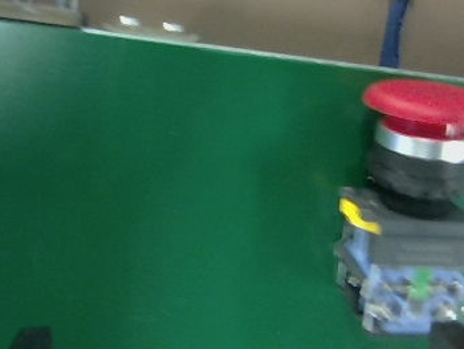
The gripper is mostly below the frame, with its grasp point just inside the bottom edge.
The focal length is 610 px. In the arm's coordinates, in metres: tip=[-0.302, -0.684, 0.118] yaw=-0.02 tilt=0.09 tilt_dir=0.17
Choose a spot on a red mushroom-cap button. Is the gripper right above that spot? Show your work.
Red mushroom-cap button: pixel (420, 109)
Spot straight below the gripper: (211, 269)
Offset right in the picture ≈ 0.069 m
Offset up in the picture ≈ 0.055 m
Picture right, in the arm's axes = (cos(yaw), sin(yaw)) = (cos(-0.02), sin(-0.02)) = (1.000, -0.020)
Picture up, in the arm's axes = (-sin(yaw), cos(yaw)) = (0.020, 1.000)
Move = offset right × picture right + offset up × picture up = 0.069 × (1.000, -0.020) + 0.055 × (0.020, 1.000) = (0.070, 0.054) m
Target = tip + move = (-0.302, -0.684) + (0.070, 0.054) = (-0.232, -0.630) m
Distance to move = √(0.070² + 0.054²) = 0.088 m
Lined up (within 0.02 m)? 0.088 ≥ 0.02, so no
